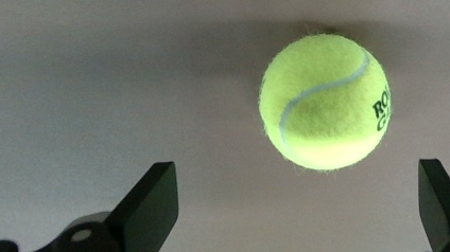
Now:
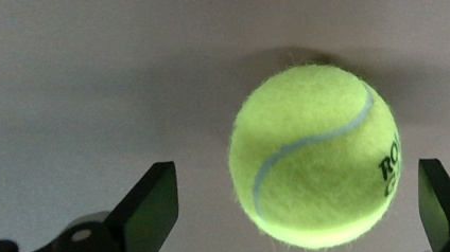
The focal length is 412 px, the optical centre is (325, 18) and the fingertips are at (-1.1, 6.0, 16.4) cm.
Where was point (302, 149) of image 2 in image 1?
[316, 93]
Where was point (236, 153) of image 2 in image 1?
[265, 99]
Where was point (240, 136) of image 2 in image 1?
[269, 86]
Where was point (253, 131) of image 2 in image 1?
[279, 82]
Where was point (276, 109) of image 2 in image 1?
[296, 65]
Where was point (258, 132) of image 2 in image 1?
[283, 83]
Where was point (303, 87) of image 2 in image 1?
[315, 49]
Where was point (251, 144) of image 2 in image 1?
[277, 91]
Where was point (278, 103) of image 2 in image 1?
[297, 61]
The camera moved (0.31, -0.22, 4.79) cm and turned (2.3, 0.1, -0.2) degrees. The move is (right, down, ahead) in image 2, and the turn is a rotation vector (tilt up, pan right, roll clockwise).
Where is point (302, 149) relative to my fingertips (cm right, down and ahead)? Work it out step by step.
Same point in image 1: (316, 93)
Lens distortion: small
Corrected for the turn = (316, 93) rotated by (-2.3, -0.1, 0.2) degrees = (315, 110)
Parallax in y = 110 - 149 = -39 px
Pixels from centre = 110 - 18 = 92 px
Depth = (focal length × move down - pixels from centre × move ahead) / parallax = (412 × (-0.22) - 92 × 4.79) / (-39) = (-90.64 - 440.68) / (-39) = -531.32 / (-39) = 13.6 cm
Right of the camera = (x - centre x) × depth / focal length = (302 - 325) × 13.6 / 412 = -0.8 cm
Down from the camera = (y - centre y) × depth / focal length = (149 - 18) × 13.6 / 412 = 4.3 cm
Offset = (right, down, depth) - fingertips = (-0.8, 4.3, 13.6) - (-1.1, 6.0, 16.4) = (0.3, -1.7, -2.8) cm
Between the fingers? no
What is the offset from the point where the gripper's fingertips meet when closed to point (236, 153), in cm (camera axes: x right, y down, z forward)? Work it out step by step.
Same point in image 1: (265, 99)
Lens distortion: small
Corrected for the turn = (265, 99) rotated by (-2.3, -0.1, 0.2) degrees = (263, 116)
Parallax in y = 116 - 153 = -37 px
Pixels from centre = 116 - 18 = 98 px
Depth = (focal length × move down - pixels from centre × move ahead) / parallax = (412 × (-0.22) - 98 × 4.79) / (-37) = (-90.64 - 469.42) / (-37) = -560.06 / (-37) = 15.1 cm
Right of the camera = (x - centre x) × depth / focal length = (236 - 325) × 15.1 / 412 = -3.3 cm
Down from the camera = (y - centre y) × depth / focal length = (153 - 18) × 15.1 / 412 = 4.9 cm
Offset = (right, down, depth) - fingertips = (-3.3, 4.9, 15.1) - (-1.1, 6.0, 16.4) = (-2.2, -1.1, -1.3) cm
Between the fingers? maybe
